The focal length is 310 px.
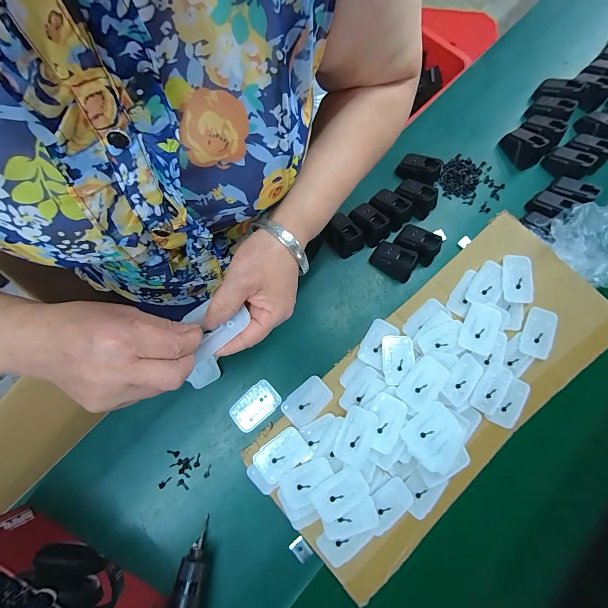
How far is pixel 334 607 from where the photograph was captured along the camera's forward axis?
39.7 centimetres

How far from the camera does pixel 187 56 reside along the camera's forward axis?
162 millimetres

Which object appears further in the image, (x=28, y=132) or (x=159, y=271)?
(x=159, y=271)

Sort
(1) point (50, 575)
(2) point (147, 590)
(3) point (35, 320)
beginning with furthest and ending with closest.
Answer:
(2) point (147, 590)
(1) point (50, 575)
(3) point (35, 320)

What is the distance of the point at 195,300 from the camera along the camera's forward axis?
0.367 metres

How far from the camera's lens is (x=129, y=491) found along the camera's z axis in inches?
16.84

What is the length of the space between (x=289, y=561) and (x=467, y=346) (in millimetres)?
370

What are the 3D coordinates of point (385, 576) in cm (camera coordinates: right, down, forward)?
(10.2, 34.2, 39.2)

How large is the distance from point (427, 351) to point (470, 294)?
107 millimetres

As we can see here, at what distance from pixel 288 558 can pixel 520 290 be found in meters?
0.480

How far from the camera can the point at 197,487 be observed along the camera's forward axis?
0.428 m

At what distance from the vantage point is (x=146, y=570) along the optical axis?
1.331 ft

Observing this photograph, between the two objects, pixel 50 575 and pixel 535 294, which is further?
pixel 535 294

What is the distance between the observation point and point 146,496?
1.391 feet

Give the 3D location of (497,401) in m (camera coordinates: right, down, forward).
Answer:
(0.267, 0.135, 0.433)

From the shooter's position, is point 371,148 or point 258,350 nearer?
point 371,148

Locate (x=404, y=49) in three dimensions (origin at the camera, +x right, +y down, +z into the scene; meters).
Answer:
(0.080, -0.202, 0.249)

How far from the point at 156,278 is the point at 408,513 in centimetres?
42.6

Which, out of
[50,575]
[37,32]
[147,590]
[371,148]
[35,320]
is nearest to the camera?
[37,32]

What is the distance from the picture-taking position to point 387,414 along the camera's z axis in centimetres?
41.3

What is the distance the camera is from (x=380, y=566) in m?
0.396

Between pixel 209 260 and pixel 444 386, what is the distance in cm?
34.0

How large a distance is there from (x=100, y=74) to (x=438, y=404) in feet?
1.485
